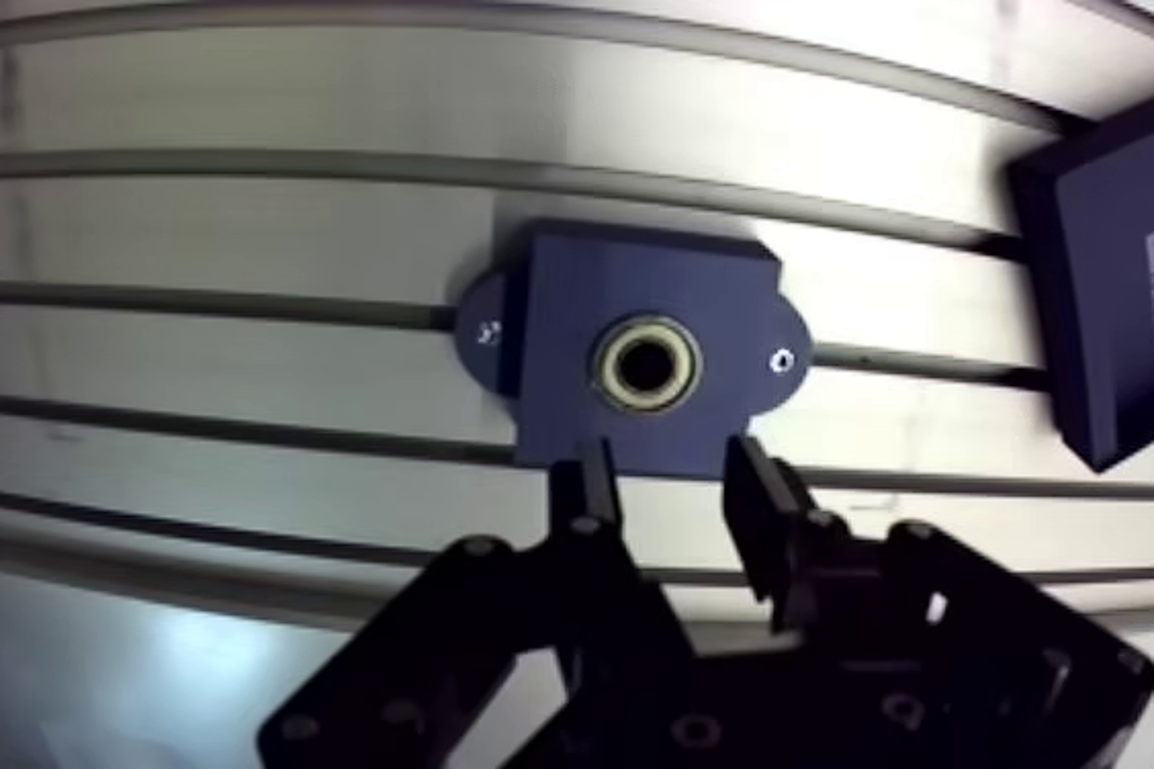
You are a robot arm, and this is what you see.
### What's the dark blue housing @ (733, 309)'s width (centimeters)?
7.8 cm

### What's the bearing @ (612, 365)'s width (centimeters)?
3.2 cm

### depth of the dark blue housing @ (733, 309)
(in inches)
9.1 in

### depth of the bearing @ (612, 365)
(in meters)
0.237 m

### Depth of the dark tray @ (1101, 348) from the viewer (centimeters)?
22.9 cm

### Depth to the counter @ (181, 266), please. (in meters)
0.251 m

